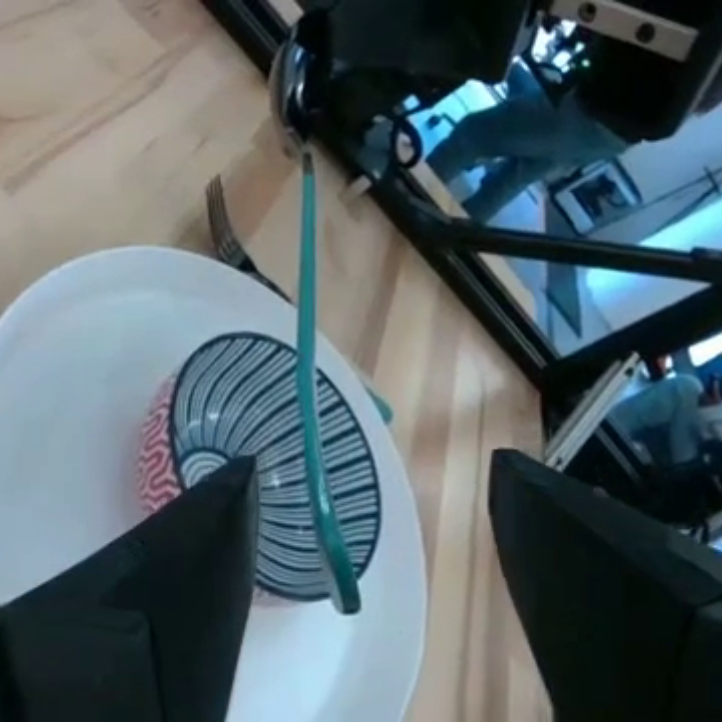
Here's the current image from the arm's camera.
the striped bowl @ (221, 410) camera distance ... 308 mm
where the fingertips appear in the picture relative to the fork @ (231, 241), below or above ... Below
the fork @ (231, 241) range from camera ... 415 mm
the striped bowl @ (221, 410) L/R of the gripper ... Left
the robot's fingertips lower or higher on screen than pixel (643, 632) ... Higher
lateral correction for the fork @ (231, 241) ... Left
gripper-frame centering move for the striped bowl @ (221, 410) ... 53 mm left / 68 mm down
